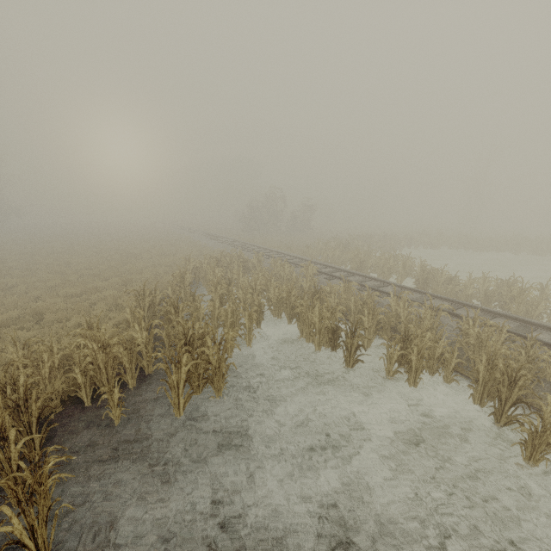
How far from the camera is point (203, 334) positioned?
26.0ft

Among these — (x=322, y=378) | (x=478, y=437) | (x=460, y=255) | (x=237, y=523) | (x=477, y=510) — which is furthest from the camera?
(x=460, y=255)

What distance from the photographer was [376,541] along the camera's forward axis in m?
4.26

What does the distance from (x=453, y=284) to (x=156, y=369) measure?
14.6m

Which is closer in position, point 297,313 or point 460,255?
point 297,313

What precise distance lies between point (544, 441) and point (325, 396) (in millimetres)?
4349

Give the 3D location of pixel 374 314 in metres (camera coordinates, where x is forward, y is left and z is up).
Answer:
(10.13, -3.66, -1.44)

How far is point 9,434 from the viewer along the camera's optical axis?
14.4 feet

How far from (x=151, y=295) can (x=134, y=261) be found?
1300 centimetres

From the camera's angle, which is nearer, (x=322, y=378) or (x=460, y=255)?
(x=322, y=378)

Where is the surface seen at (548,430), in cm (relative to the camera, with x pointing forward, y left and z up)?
(511, -507, -287)

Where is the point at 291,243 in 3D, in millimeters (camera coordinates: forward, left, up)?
(32844, -1899, 3849)

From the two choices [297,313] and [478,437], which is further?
[297,313]

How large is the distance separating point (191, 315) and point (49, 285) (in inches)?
401

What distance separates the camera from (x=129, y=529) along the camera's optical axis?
432 centimetres

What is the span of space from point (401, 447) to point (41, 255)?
3099 cm

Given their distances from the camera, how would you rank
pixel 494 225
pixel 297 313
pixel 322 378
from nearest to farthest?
pixel 322 378 → pixel 297 313 → pixel 494 225

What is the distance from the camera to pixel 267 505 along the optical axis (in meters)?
4.72

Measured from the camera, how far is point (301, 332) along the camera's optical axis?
34.1 ft

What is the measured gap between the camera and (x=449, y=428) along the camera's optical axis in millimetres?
6520

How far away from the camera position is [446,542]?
14.0 feet

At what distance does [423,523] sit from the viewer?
454 cm

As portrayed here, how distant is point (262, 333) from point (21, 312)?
1048 centimetres
